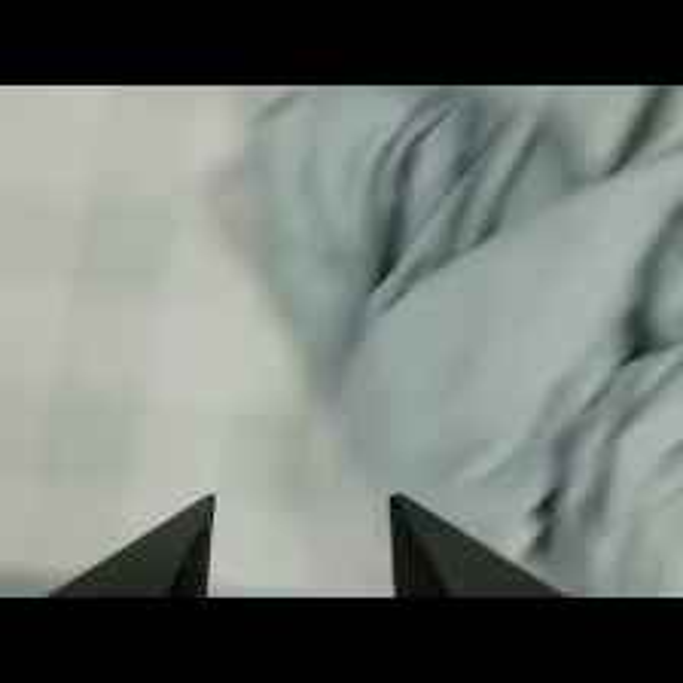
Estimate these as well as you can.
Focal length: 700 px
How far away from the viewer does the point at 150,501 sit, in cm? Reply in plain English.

Depth: 33.1 centimeters.

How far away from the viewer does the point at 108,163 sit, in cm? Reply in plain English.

Depth: 31.1 centimeters.

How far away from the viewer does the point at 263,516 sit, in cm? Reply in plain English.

Depth: 34.0 centimeters.

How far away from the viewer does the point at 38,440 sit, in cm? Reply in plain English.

Depth: 32.0 centimeters.

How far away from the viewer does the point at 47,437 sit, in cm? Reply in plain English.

Depth: 32.1 centimeters.

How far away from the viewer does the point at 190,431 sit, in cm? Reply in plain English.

Depth: 33.1 centimeters.

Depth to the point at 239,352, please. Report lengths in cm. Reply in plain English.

I'd estimate 33.1 centimeters.

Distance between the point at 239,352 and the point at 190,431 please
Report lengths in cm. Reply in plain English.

I get 4.4 centimeters.

